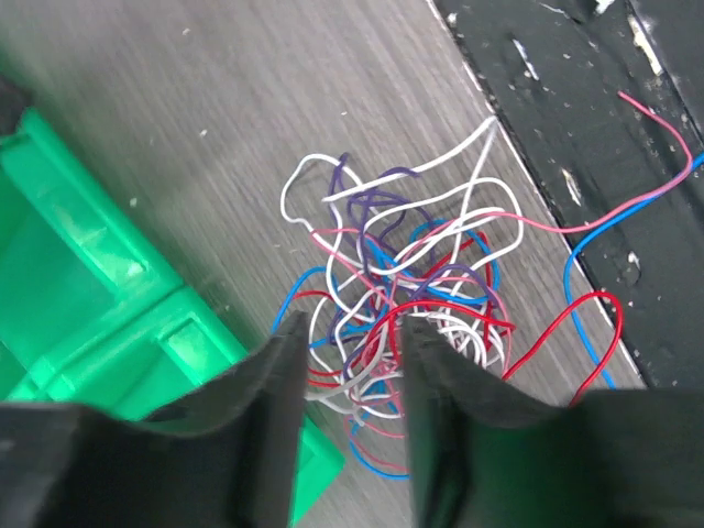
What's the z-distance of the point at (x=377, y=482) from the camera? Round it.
10 in
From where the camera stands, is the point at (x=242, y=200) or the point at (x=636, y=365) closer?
the point at (x=636, y=365)
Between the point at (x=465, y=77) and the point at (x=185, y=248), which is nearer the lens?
the point at (x=465, y=77)
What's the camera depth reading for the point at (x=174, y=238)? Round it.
11 in
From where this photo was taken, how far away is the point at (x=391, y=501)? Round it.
10 in
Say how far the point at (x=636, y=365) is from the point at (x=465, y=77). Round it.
6 in
